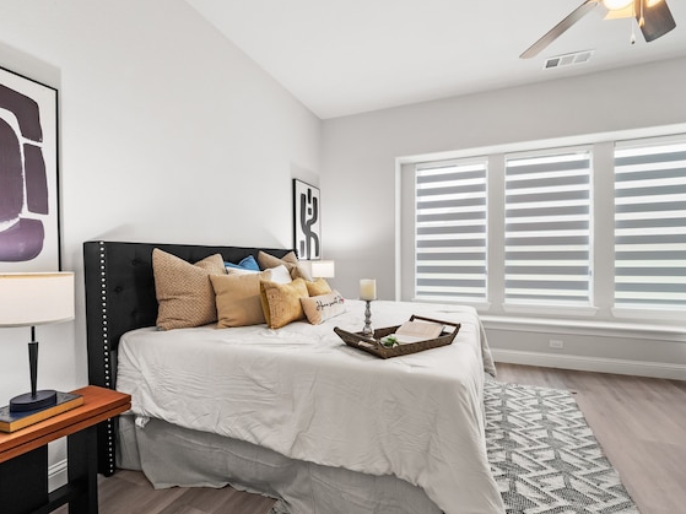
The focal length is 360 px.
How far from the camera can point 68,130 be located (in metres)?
1.84

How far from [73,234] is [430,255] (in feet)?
11.6

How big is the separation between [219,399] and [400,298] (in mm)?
3105

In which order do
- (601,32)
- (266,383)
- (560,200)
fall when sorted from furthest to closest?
(560,200) → (601,32) → (266,383)

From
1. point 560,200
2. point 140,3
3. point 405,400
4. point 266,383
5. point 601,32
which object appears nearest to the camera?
point 405,400

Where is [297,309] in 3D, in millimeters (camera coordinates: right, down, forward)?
(-284, 331, 2245)

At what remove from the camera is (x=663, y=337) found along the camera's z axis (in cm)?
334

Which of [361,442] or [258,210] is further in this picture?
[258,210]

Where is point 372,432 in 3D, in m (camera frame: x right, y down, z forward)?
(0.11, 0.66, 1.36)

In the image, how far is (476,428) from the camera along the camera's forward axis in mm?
1248

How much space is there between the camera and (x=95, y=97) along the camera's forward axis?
1968 mm

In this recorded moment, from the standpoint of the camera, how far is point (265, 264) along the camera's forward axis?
303 centimetres

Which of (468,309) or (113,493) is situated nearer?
(113,493)

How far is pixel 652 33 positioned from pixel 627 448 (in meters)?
2.34

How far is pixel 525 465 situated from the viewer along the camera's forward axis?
1.97 meters

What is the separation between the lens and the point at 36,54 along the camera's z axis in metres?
1.70

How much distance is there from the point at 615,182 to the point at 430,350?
3.30 meters

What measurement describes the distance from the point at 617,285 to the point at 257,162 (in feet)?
12.4

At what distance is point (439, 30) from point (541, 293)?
2.82 metres

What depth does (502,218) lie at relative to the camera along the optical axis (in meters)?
4.05

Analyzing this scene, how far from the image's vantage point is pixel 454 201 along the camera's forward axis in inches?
169

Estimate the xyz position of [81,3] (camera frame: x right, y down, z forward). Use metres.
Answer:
(-1.38, -1.34, 1.89)

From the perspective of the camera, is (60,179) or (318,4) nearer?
(60,179)
